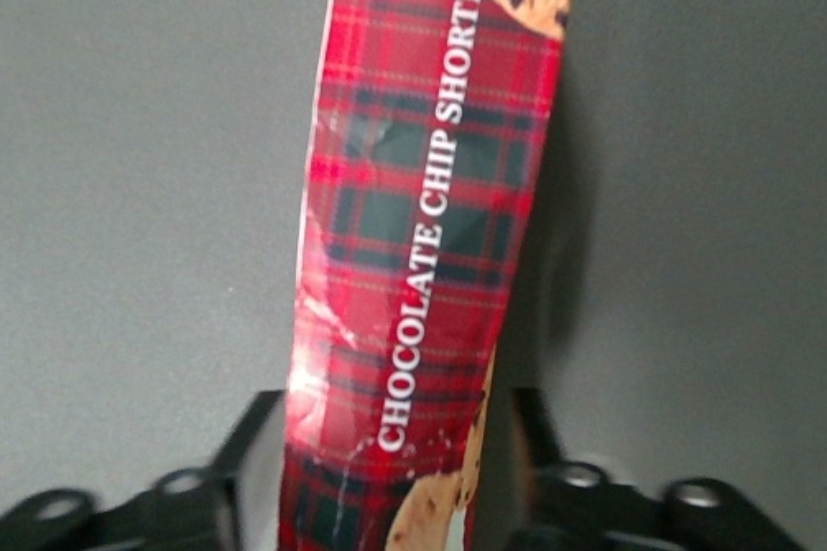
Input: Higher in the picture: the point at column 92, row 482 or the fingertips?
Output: The fingertips.
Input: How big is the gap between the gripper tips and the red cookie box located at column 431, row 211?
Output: 69 millimeters.
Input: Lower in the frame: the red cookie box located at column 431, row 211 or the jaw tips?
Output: The jaw tips.
